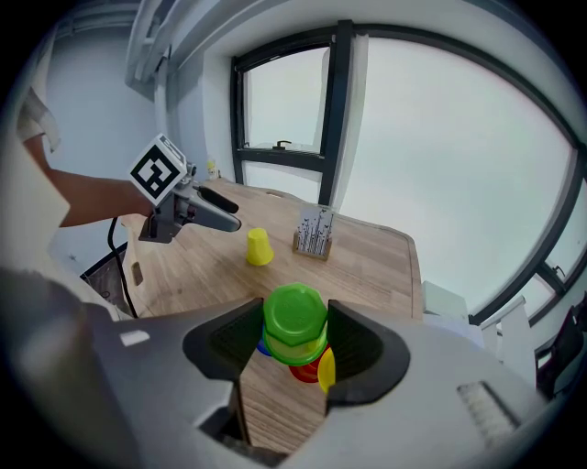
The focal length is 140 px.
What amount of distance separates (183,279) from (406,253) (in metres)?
0.685

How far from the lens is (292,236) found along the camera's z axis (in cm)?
45.0

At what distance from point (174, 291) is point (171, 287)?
1.9 cm

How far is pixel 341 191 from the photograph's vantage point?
89.1 cm

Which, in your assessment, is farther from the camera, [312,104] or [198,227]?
[312,104]

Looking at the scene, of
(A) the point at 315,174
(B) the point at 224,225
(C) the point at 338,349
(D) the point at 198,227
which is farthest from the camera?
(A) the point at 315,174

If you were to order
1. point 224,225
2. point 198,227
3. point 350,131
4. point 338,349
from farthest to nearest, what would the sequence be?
point 350,131 → point 198,227 → point 224,225 → point 338,349

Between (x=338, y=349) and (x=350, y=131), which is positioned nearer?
(x=338, y=349)

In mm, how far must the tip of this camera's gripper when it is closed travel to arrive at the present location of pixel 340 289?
236

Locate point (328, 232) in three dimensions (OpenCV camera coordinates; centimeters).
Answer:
(8.4, 0.1, 34.8)

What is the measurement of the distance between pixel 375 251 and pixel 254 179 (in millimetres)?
1218

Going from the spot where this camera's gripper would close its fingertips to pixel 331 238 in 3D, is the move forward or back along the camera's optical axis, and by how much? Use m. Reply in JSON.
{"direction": "forward", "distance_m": 0.246}

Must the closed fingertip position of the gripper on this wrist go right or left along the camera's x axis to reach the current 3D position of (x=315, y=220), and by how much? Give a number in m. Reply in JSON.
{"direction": "right", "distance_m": 0.056}

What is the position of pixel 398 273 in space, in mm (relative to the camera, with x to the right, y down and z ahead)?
(296, 120, 337)

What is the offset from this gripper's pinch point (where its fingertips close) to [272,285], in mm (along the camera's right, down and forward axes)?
(-46, 70, 196)

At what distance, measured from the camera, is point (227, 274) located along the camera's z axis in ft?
1.036

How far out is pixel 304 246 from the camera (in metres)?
0.380

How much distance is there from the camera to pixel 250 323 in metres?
0.076

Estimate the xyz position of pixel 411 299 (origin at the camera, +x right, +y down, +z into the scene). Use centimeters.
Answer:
(29.0, 17.2, 26.7)

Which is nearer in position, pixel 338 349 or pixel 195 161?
pixel 338 349

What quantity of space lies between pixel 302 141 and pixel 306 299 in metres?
1.040

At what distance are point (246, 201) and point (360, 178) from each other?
684 millimetres

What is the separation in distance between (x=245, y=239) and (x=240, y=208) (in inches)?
9.05

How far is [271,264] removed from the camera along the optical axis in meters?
0.353

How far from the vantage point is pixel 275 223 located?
0.506 m

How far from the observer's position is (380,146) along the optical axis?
2.057 ft

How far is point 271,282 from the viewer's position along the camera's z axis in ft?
1.010
